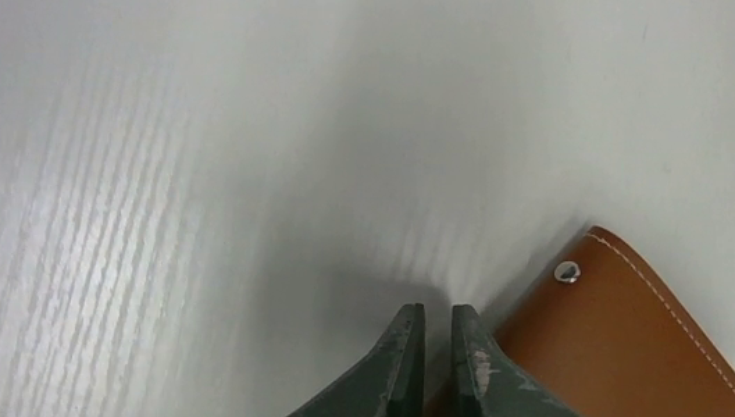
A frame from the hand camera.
Q: How far is the surface at <575, 121> from me, looking through this camera? In m, please.
A: 0.158 metres or so.
Q: If I'm looking through this camera, how far away is the surface at <425, 14>? In m, please.
A: That's 0.149 metres.
Q: I need the actual distance from the surface at <425, 14> to the surface at <427, 341>, not the on-screen one. In m, please.
A: 0.081 metres or so.
Q: What depth would a depth sensor at the camera report for the surface at <455, 173>? In m, please.
A: Its depth is about 0.151 metres.
Q: What depth does the camera see the surface at <102, 134> at? In m, please.
A: Maybe 0.136 metres.
Q: Depth reading at the surface at <427, 341>? In m, please.
A: Around 0.150 metres.
